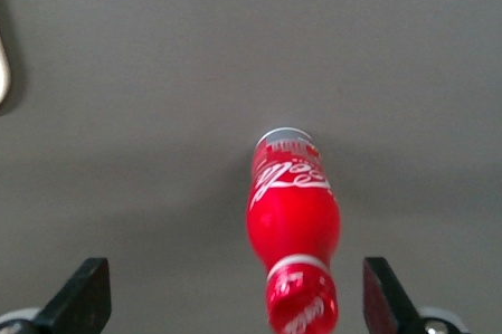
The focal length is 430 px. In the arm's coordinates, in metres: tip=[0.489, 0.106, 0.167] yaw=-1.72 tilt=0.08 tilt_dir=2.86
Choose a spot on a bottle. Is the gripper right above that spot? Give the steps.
Bottle: pixel (292, 223)
Spot straight below the gripper: (249, 139)
Offset right in the image ≈ 0.024 m
Offset up in the image ≈ 0.000 m
Image right, in the arm's axes = (cos(yaw), sin(yaw)) = (cos(-1.72), sin(-1.72)) = (-0.149, -0.989)
Image up, in the arm's axes = (-sin(yaw), cos(yaw)) = (0.989, -0.149)
Move = offset right * image right + offset up * image up = 0.024 * (-0.149, -0.989) + 0.000 * (0.989, -0.149) = (-0.004, -0.024) m
New position = tip + move = (0.489, 0.106) + (-0.004, -0.024) = (0.485, 0.082) m
Distance to move = sqrt((-0.004)^2 + (-0.024)^2) = 0.024 m
Lined up (within 0.02 m)? 0.024 >= 0.02, so no
